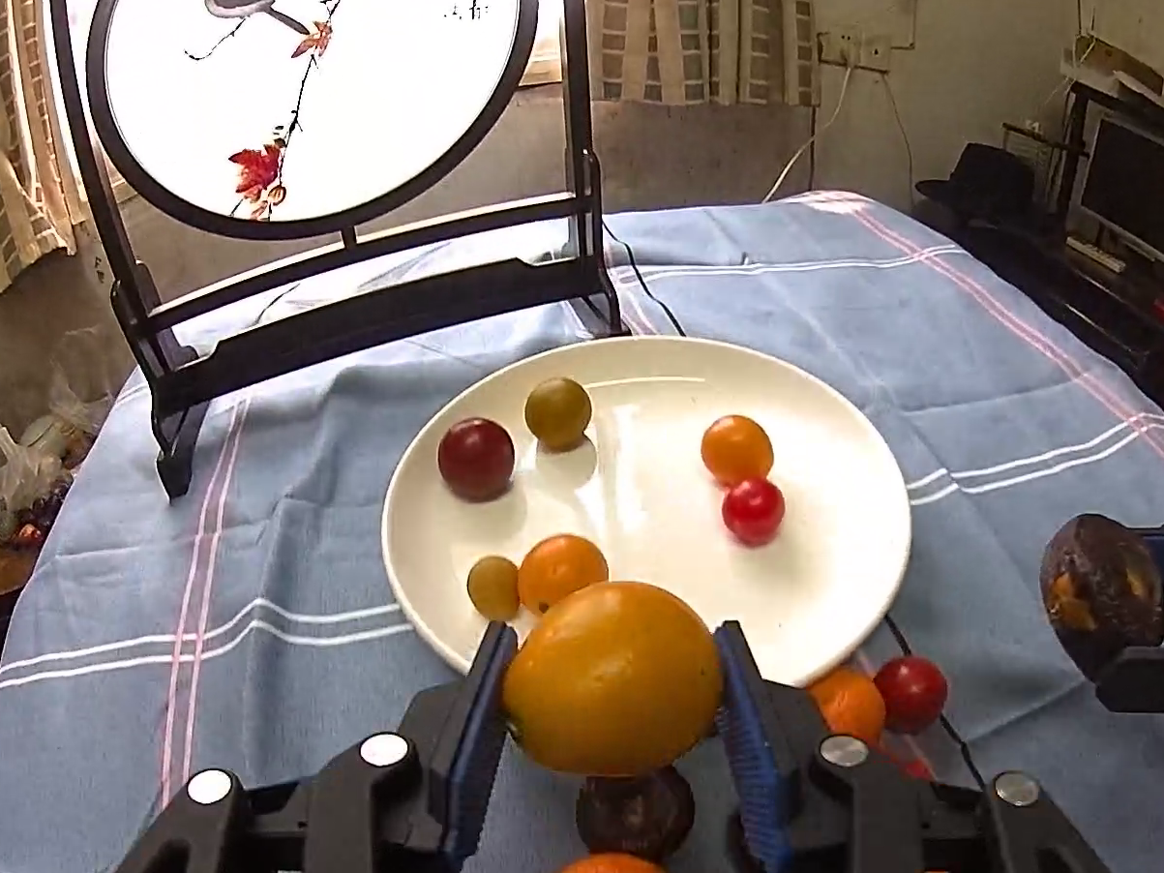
1. How far is it from the white plate near [853, 436] over to the yellow-orange fruit near [612, 677] in meters?
about 0.25 meters
2. From where this photo was taken, how far away is the black-framed round bird screen in meters?
about 0.25 meters
3. Depth reading at the blue striped tablecloth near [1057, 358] in meters?
about 0.40 meters
4. need distance the black-framed round bird screen near [313, 40] to the blue striped tablecloth
Report lengths in meters.
about 0.61 meters
